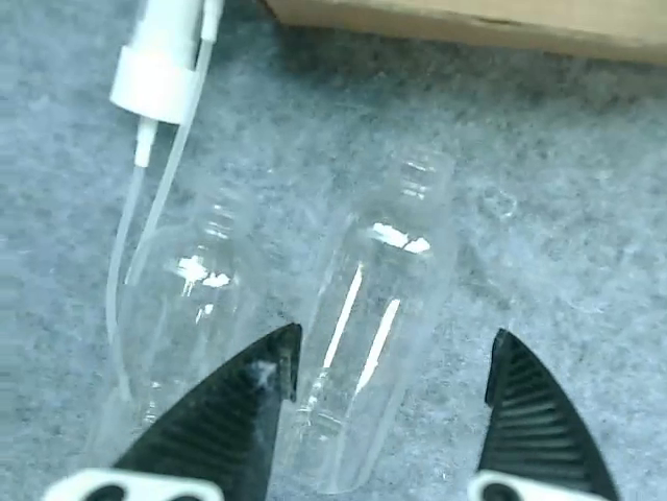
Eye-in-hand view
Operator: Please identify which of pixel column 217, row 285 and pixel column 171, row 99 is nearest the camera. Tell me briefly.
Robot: Looks like pixel column 171, row 99.
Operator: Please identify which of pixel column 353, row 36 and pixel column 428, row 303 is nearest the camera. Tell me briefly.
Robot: Looks like pixel column 353, row 36.
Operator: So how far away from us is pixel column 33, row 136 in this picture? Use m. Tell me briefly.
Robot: Pixel column 33, row 136 sits about 0.161 metres away.
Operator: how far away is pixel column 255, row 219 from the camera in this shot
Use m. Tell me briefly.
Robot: Close to 0.166 metres.
